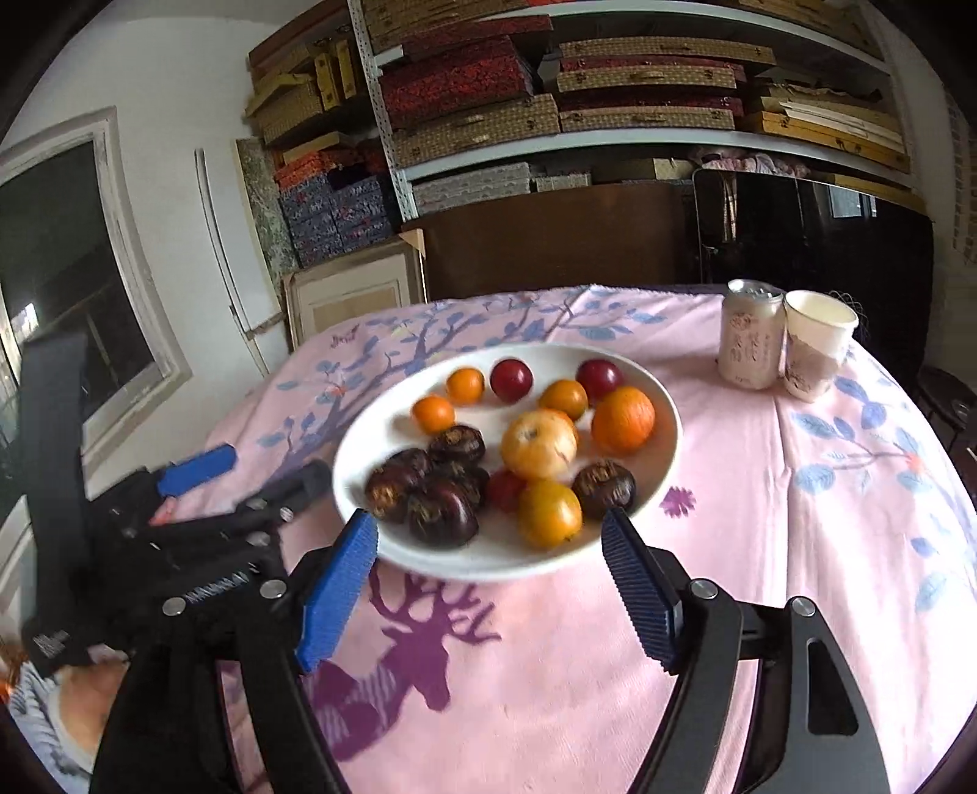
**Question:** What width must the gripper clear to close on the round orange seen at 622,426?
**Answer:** 4.7 centimetres

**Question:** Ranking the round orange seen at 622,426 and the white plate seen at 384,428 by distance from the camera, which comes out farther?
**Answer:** The white plate

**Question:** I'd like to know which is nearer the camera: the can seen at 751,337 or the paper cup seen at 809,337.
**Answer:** The paper cup

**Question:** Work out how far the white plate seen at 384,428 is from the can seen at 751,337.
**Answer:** 33.4 centimetres

